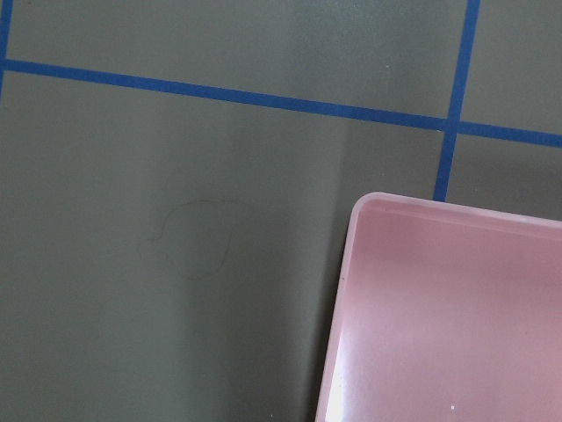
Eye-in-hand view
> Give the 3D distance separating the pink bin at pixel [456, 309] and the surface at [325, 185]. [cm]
15 cm
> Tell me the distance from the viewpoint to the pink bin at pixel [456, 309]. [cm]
33 cm
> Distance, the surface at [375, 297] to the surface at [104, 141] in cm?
27 cm
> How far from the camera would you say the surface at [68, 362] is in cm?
37 cm
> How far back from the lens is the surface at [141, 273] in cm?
36 cm
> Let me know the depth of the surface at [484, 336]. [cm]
33 cm
